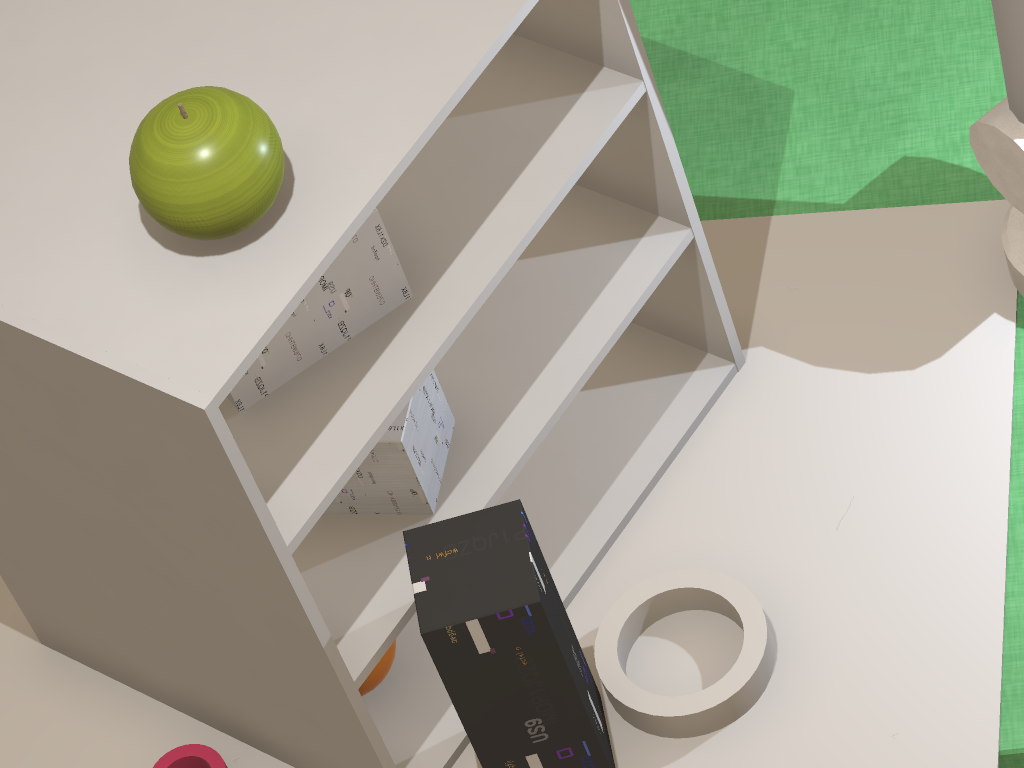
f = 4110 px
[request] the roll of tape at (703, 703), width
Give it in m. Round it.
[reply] 0.1 m
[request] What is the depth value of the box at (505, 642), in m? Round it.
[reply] 2.2 m
